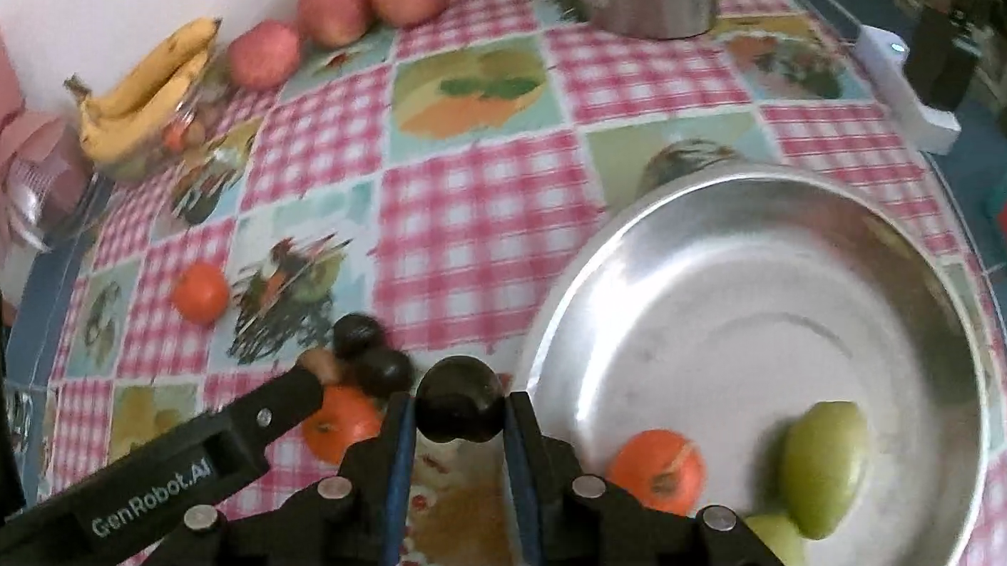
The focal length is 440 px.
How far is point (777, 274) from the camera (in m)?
0.164
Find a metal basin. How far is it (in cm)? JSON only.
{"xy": [728, 202], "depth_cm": 16.5}
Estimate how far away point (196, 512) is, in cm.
6.4
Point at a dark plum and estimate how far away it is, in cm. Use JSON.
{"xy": [460, 398], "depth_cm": 11.4}
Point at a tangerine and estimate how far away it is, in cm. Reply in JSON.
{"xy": [657, 470], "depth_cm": 12.7}
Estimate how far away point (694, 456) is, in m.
0.127
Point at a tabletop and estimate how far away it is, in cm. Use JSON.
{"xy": [477, 217], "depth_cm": 22.9}
